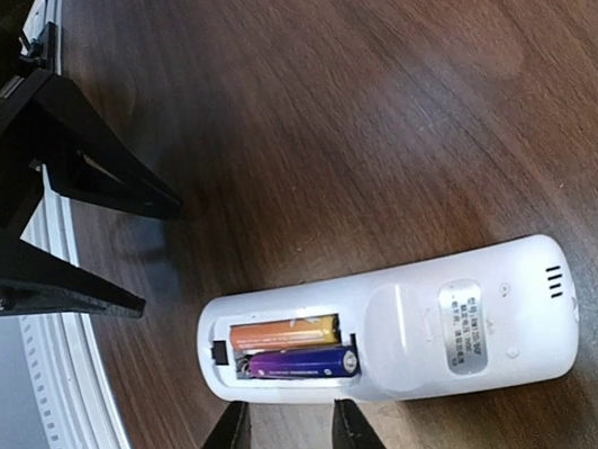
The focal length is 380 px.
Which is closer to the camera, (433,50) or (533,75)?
(533,75)

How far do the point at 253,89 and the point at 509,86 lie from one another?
11.6 cm

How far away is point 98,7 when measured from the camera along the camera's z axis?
0.291m

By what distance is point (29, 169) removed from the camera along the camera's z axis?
146mm

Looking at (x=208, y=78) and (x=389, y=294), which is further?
(x=208, y=78)

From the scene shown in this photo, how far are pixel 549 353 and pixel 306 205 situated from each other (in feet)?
0.346

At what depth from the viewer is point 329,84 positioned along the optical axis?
15.7 centimetres

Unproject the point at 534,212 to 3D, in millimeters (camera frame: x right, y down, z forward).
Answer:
(80, -4, 112)

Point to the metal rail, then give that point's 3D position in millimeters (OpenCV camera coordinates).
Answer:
[68, 397], at (-170, 130, 228)

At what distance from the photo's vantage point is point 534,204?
112mm

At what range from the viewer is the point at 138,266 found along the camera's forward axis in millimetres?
202

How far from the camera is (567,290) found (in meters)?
0.091

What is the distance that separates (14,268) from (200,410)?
4.41 inches

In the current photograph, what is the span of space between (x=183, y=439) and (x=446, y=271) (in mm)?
156

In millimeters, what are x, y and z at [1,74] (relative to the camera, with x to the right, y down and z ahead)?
(-87, -44, 82)

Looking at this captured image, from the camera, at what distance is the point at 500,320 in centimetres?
9.5

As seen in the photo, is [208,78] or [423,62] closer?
[423,62]

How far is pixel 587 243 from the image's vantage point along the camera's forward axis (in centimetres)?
10.2
